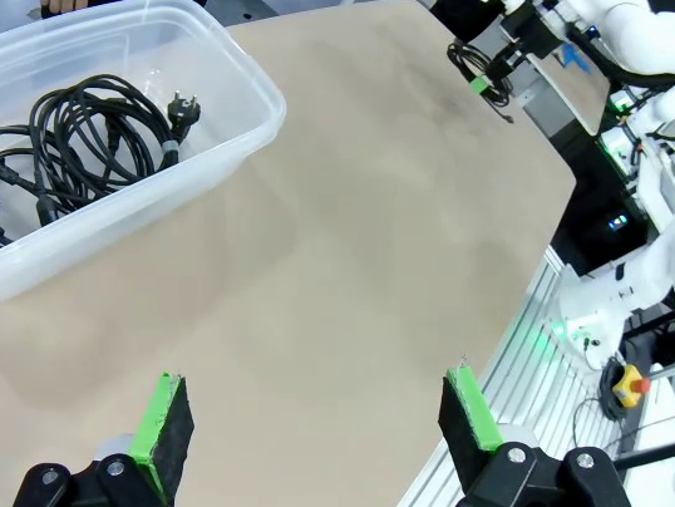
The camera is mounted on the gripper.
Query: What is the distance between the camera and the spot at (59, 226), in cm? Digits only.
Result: 25.7
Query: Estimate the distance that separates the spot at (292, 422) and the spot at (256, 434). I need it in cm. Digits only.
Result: 3.9
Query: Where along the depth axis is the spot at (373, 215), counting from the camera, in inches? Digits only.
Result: 22.6
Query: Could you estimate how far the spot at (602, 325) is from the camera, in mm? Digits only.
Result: 885
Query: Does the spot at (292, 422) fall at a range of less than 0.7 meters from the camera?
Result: Yes
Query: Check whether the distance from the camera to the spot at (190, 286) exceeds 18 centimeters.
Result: Yes
